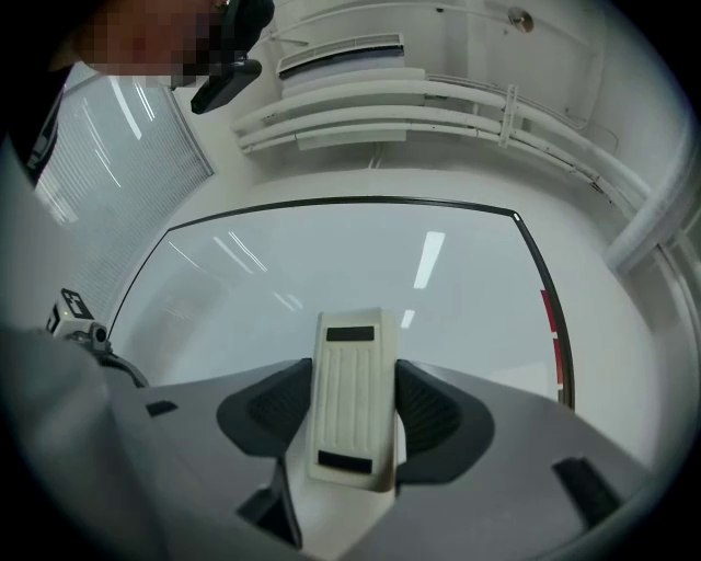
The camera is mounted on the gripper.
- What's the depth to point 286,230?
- Point 286,230 sits about 11 inches away.
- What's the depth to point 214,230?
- Point 214,230 sits about 14 inches away.
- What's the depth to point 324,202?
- Point 324,202 sits about 12 inches away.
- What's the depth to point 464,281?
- Point 464,281 sits about 7 inches away.
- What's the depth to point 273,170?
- Point 273,170 sits about 60 inches away.
